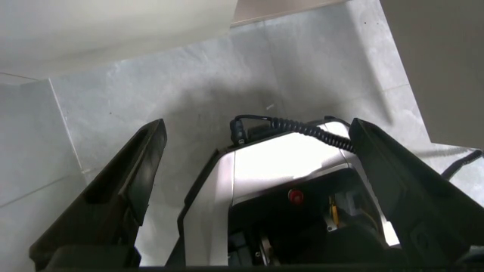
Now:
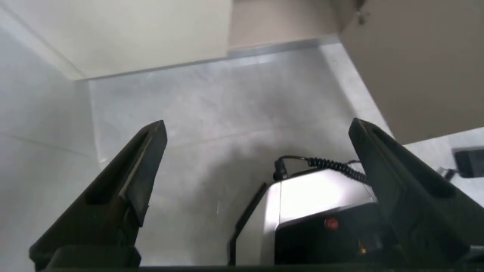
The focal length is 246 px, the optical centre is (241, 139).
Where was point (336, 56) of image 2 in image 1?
[367, 15]
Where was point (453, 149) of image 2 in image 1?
out of view
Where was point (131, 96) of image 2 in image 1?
[104, 87]
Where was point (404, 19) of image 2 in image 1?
out of view
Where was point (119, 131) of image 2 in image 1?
[99, 133]
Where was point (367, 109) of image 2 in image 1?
[395, 87]
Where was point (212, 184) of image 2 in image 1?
hidden
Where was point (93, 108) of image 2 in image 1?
[58, 108]
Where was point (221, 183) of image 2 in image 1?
hidden
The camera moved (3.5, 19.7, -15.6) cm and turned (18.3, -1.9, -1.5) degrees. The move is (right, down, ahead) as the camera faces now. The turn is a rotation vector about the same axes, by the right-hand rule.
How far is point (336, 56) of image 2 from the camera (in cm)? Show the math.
Match in image 1: (367, 15)
Lens distortion: small
Without the rotation = (367, 15) rotated by (-18.3, 1.9, 1.5) degrees = (367, 104)
Parallax in y = 104 - 56 = 48 px
Pixels from centre = 104 - 139 = -35 px
Depth = (focal length * move down - pixels from centre * move ahead) / parallax = (246 * 19.7 - (-35) * (-15.6)) / 48 = (4846.2 - 546) / 48 = 4300.2 / 48 = 89.6 cm
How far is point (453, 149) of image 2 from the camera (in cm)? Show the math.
Match in image 1: out of view, so can't triangulate
Depth ~ 88.9 cm
